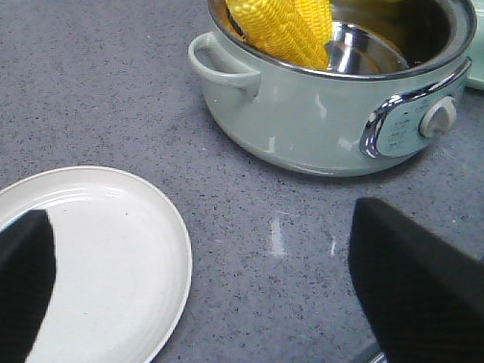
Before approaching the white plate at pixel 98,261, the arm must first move 8.2cm left and 18.3cm down.
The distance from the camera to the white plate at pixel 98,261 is 38.7cm.
